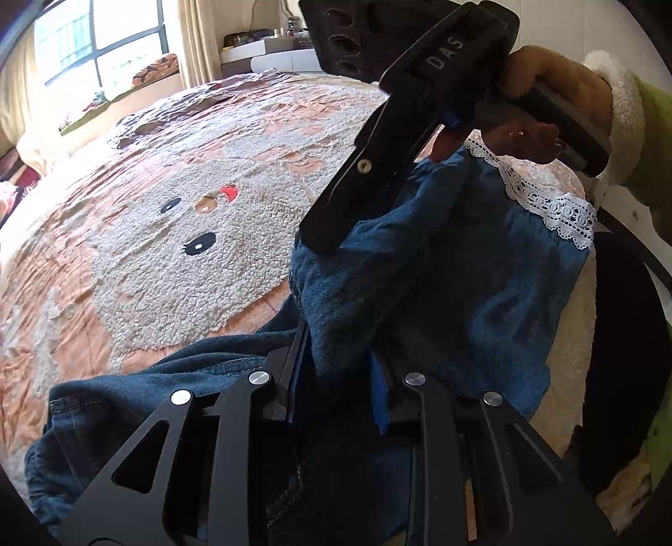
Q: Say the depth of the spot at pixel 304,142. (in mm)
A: 336
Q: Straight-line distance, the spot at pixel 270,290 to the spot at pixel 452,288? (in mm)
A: 116
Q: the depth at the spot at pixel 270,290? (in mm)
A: 173
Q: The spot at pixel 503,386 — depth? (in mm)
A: 92
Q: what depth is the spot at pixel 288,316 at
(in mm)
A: 127
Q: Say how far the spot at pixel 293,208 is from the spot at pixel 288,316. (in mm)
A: 130
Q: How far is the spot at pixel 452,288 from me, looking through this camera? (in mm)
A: 133
